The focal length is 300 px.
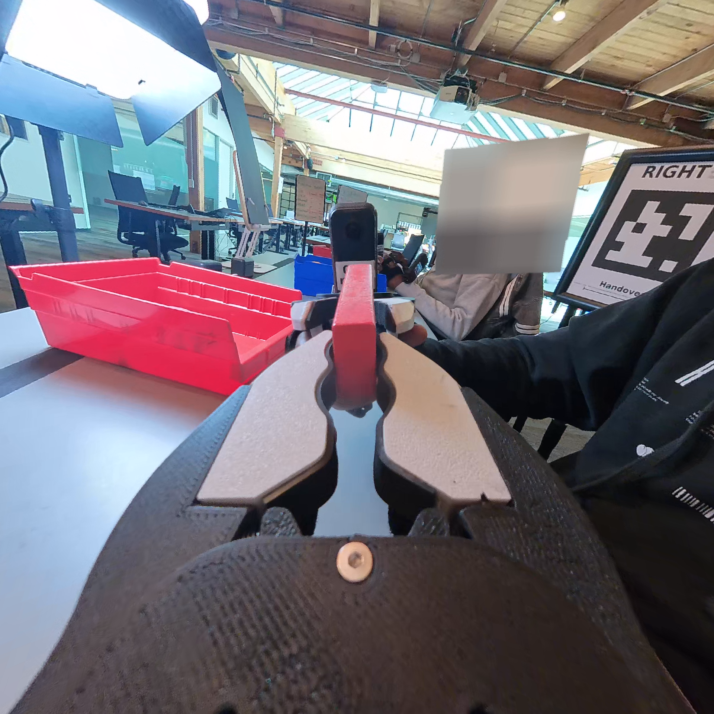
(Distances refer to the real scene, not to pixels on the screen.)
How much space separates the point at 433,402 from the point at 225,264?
4.003 feet

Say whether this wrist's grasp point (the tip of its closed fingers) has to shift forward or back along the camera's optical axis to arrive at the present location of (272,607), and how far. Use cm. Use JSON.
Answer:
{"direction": "back", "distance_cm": 10.0}

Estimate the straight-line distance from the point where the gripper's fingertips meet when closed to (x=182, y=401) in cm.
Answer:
28.9

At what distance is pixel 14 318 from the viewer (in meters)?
0.45

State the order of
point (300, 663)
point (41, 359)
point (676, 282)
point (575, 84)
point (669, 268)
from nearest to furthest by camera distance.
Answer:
point (300, 663) < point (676, 282) < point (41, 359) < point (669, 268) < point (575, 84)

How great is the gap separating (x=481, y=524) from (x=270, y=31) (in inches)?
233.74

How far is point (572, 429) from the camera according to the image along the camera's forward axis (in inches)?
72.89

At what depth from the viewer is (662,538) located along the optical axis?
0.22m

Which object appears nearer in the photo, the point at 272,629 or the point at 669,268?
the point at 272,629

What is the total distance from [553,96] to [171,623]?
5.96 meters

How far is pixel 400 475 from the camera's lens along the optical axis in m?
0.07

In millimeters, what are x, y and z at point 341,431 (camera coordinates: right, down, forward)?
(-18, 87, 350)

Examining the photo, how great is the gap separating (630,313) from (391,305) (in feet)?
1.10

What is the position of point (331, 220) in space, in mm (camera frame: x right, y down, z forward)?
(-23, -126, 276)

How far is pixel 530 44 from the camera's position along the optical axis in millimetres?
3629

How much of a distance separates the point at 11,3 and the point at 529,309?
114.6 cm

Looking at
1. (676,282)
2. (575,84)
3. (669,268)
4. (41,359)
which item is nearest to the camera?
(676,282)

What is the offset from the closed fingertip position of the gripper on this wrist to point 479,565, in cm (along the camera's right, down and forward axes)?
(2.0, 4.4, -9.5)

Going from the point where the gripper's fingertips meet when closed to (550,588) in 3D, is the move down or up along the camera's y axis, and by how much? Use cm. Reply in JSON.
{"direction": "down", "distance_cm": 4.6}

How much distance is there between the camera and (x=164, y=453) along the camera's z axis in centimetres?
27.3

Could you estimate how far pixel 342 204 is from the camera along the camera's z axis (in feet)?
0.91

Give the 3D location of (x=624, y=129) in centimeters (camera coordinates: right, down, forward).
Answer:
(366.6, -311.1, 410.5)

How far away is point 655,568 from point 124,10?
0.69 m

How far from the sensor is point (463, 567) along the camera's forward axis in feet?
0.16

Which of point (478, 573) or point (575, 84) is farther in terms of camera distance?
point (575, 84)

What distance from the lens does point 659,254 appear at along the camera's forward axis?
0.56 meters

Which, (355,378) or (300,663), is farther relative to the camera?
(355,378)
